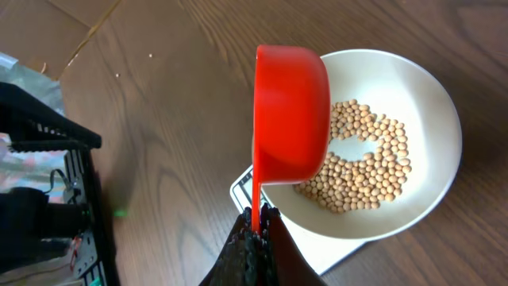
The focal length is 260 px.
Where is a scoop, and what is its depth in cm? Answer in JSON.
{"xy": [291, 86], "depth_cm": 9.2}
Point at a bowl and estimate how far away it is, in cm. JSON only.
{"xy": [376, 78], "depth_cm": 23.8}
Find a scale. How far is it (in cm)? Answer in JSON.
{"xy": [325, 250], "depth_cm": 26.9}
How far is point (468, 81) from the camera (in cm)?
26.7
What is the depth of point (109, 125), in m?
0.58
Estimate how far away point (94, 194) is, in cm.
52.6
